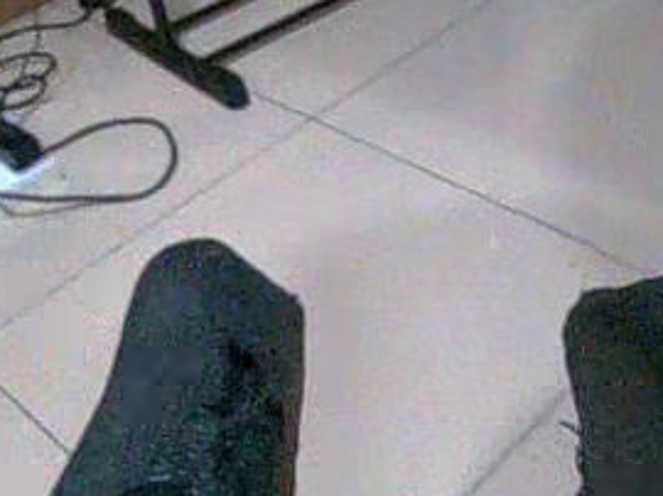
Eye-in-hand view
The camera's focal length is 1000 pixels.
From the viewpoint of this photo, the point at [256, 82] is 1461 millimetres away.
Between the point at [502, 484] and the point at [209, 460], the one that lies farther from the camera is the point at [502, 484].
The camera sees the point at [290, 396] at a depth of 85 millimetres.
The point at [617, 219] is farther from the camera than the point at [133, 455] by 1070 millimetres.
The point at [197, 160] sits 1341 millimetres from the camera.
